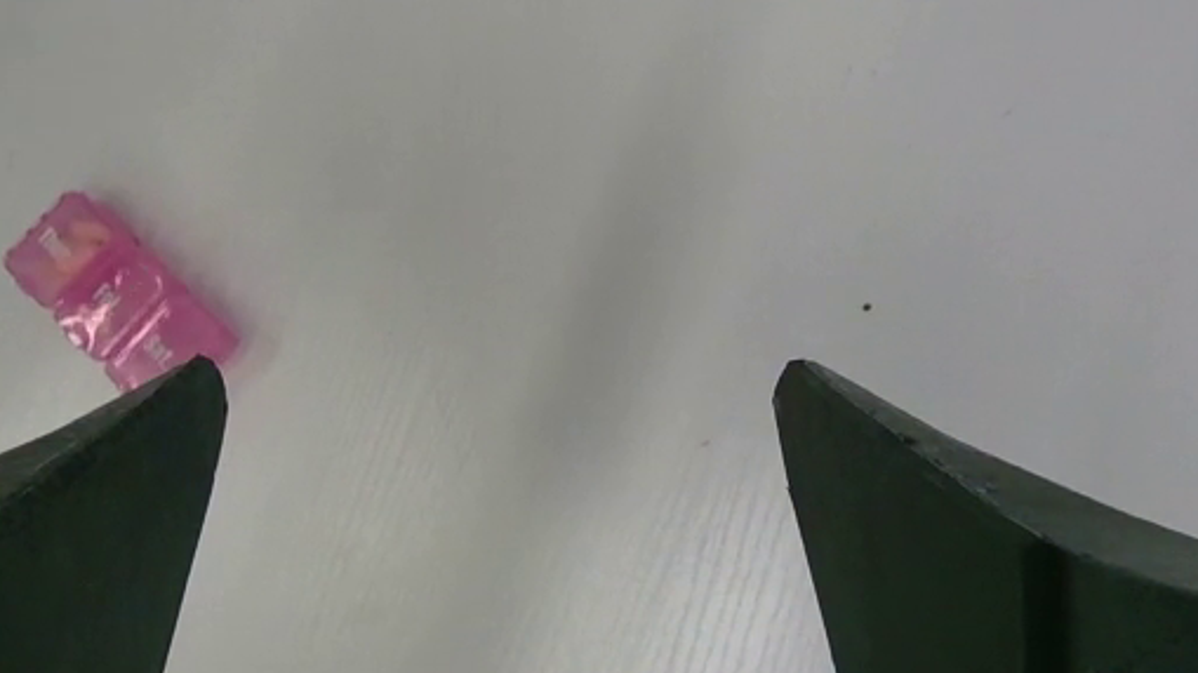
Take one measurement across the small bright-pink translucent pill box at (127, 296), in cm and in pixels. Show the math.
Real size ≈ 4.2 cm
Edge pixels: (82, 346), (163, 258)
Apparent size = √((163 - 82)² + (346 - 258)²) = 120 px
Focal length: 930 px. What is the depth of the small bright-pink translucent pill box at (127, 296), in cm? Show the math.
Distance = focal length · real size / apparent size = 930 · 4.2 / 120 = 32.5 cm
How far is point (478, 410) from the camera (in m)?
0.338
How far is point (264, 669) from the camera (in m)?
0.330
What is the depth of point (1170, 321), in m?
0.325
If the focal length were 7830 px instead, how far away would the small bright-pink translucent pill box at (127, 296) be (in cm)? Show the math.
Distance = focal length · real size / apparent size = 7830 · 4.2 / 120 = 274.1 cm
